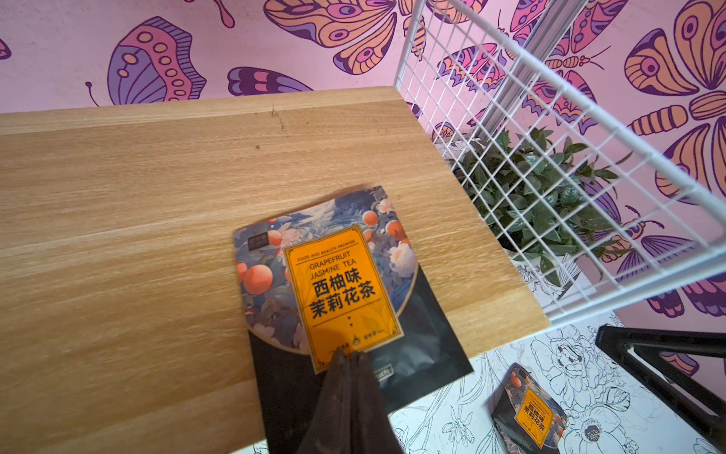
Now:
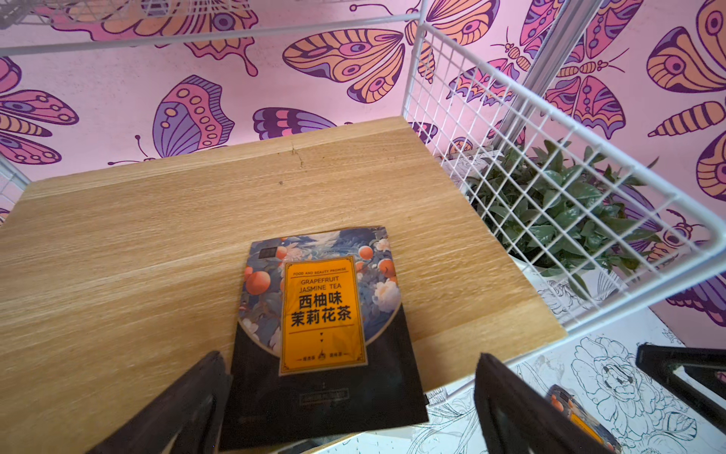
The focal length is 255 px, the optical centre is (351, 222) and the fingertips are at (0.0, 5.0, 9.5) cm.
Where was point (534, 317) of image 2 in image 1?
[520, 306]
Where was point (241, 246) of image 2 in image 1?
[209, 216]
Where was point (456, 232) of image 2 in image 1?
[447, 215]
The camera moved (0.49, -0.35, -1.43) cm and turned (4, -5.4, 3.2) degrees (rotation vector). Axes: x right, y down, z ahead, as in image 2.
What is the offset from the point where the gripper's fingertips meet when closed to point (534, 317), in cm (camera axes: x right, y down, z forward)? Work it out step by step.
Match in image 1: (520, 306)
Lens distortion: small
With the camera's turn undone = (520, 306) rotated by (-4, 5.4, -3.2) degrees = (568, 322)
Disparity in x = 568 - 534 = 34 px
Pixels from centre = 568 - 351 = 217 px
Depth = (focal length * move right - pixels from centre * move ahead) / disparity = (255 * 0.49 - 217 * (-1.43)) / 34 = (124.95 - (-310.31)) / 34 = 435.26 / 34 = 12.8 cm
Right of the camera: about 9.2 cm
Down from the camera: about 4.5 cm
From the fingertips = (right, down, depth) - fingertips = (9.2, 4.5, 12.8) - (0.0, 5.0, 9.5) = (9.2, -0.5, 3.3) cm
Would closing now pinch that exact spot? no
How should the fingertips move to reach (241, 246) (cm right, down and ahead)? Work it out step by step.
Match in image 1: (209, 216)
Lens distortion: small
With the camera's turn undone = (209, 216) rotated by (-4, 5.4, -3.2) degrees = (239, 241)
Disparity in y = 241 - 246 = -5 px, too small to triangulate
Estimated depth: about 15.4 cm
Right of the camera = (x - centre x) * depth / focal length = (241 - 351) * 15.4 / 255 = -6.6 cm
Down from the camera = (y - centre y) * depth / focal length = (246 - 222) * 15.4 / 255 = 1.4 cm
From the fingertips = (right, down, depth) - fingertips = (-6.6, 1.4, 15.4) - (0.0, 5.0, 9.5) = (-6.6, -3.6, 5.9) cm
Would closing now pinch that exact spot? no
